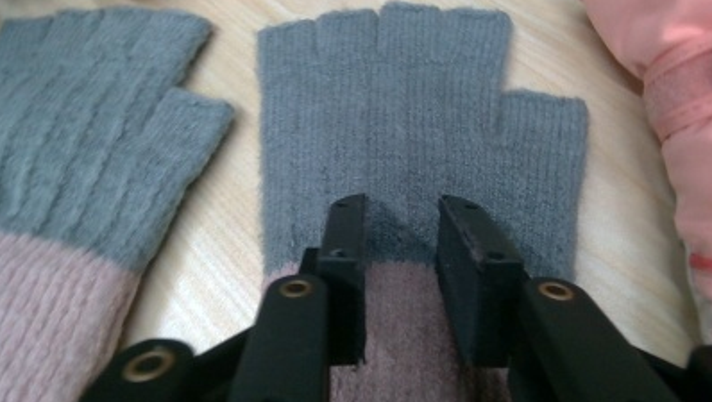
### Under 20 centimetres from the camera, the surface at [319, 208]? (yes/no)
Yes

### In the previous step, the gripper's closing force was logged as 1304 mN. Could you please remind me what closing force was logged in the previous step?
The logged closing force was 1304 mN.

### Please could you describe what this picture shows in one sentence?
A black gripper is positioned over one of two grey and pink knitted fingerless gloves on a light wooden surface, with a pink fabric item at the right edge.

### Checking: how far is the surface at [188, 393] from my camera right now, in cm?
5

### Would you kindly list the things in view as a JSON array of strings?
["left grey and pink fingerless glove", "middle grey and pink fingerless glove", "pink fabric item", "black gripper", "light wooden surface"]

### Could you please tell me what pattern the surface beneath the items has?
Pale wood grain

